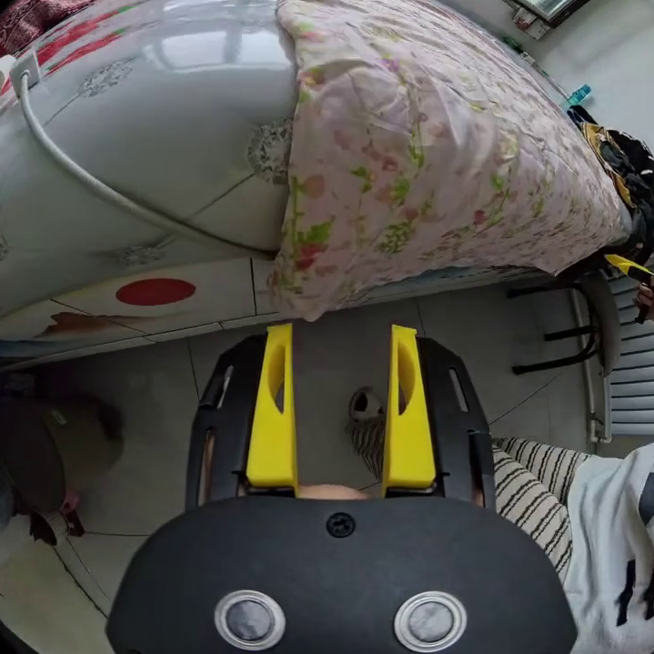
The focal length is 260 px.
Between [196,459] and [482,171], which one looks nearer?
[196,459]

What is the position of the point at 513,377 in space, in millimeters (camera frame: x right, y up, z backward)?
(950, -258, -1074)

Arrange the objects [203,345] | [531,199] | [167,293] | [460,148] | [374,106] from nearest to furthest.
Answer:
1. [374,106]
2. [460,148]
3. [531,199]
4. [167,293]
5. [203,345]

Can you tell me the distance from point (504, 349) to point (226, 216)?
1351 mm

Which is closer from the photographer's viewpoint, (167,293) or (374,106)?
(374,106)

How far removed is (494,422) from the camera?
3.260 feet

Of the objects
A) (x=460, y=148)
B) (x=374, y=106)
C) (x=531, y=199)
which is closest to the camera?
(x=374, y=106)

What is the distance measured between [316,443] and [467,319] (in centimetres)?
83.5

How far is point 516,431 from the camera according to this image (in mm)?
1029

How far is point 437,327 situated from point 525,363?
0.655 m

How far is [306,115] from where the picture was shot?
0.318 feet

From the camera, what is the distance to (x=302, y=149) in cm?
10.9

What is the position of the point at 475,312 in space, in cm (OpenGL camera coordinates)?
(69.1, 6.9, -106.8)

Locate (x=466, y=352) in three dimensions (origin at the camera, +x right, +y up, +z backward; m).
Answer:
(0.610, -0.112, -1.015)

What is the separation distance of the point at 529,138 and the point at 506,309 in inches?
49.40

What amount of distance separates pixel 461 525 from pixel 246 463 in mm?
59

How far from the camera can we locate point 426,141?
0.380 feet

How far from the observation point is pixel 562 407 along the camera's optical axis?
1161 mm

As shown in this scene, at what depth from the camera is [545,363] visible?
98.1cm

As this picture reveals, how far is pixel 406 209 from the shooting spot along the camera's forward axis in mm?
155

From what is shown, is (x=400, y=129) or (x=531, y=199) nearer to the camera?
(x=400, y=129)

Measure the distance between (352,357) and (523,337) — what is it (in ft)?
3.367

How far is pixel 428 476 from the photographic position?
0.195ft
